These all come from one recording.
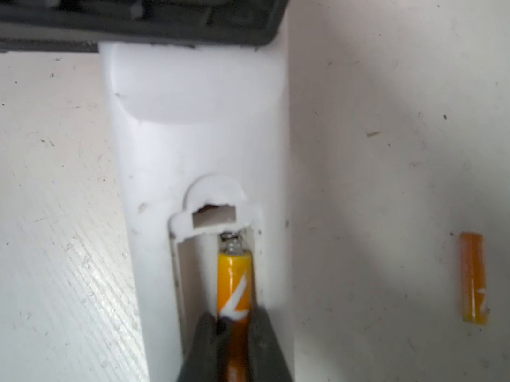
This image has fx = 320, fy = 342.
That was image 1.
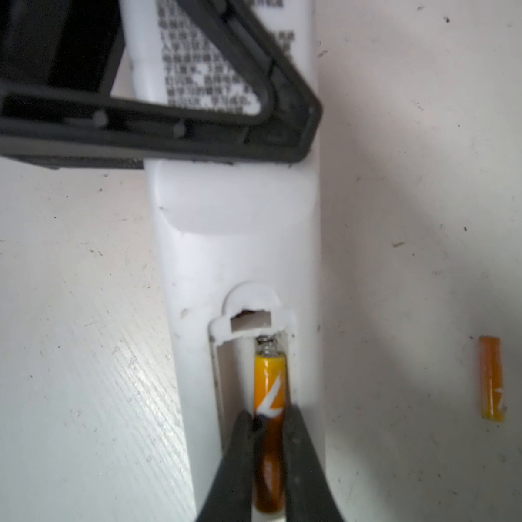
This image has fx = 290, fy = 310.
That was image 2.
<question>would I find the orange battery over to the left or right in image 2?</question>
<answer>right</answer>
